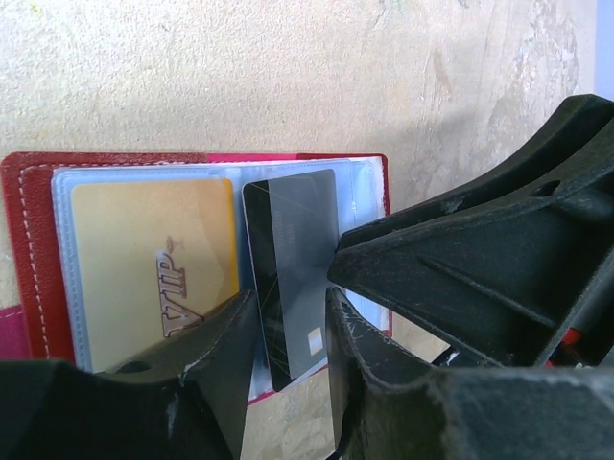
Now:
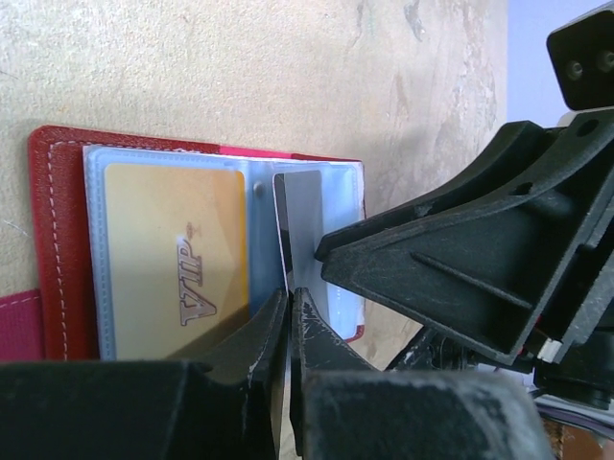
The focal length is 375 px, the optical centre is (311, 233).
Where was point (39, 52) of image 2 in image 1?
[8, 84]
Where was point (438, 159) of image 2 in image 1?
[493, 140]
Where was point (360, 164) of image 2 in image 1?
[379, 158]
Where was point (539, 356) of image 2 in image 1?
moved
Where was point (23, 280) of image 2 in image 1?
[9, 298]
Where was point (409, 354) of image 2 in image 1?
[453, 355]
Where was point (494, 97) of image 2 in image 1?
[575, 59]
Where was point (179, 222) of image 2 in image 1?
[158, 237]
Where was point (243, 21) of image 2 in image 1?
[232, 19]
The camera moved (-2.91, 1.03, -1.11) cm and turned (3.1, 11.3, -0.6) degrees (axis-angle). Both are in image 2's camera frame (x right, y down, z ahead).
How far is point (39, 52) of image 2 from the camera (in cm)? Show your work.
In image 1: (8, 84)
Lens distortion: small
Without the rotation = (8, 84) rotated by (-3.1, -11.3, 0.6) degrees = (-128, 74)
Disparity in x = -128 - 39 = -167 px
Pixels from centre = -128 - 311 = -439 px
Depth = (focal length * move right - pixels from centre * move ahead) / disparity = (375 * (-2.91) - (-439) * (-1.11)) / (-167) = (-1091.25 - 487.29) / (-167) = -1578.54 / (-167) = 9.5 cm
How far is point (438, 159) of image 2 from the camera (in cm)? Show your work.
In image 1: (493, 140)
Lens distortion: small
Without the rotation = (493, 140) rotated by (-3.1, -11.3, 0.6) degrees = (408, 168)
Disparity in x = 408 - 438 = -30 px
Pixels from centre = 408 - 311 = 97 px
Depth = (focal length * move right - pixels from centre * move ahead) / disparity = (375 * (-2.91) - 97 * (-1.11)) / (-30) = (-1091.25 - (-107.67)) / (-30) = -983.58 / (-30) = 32.8 cm
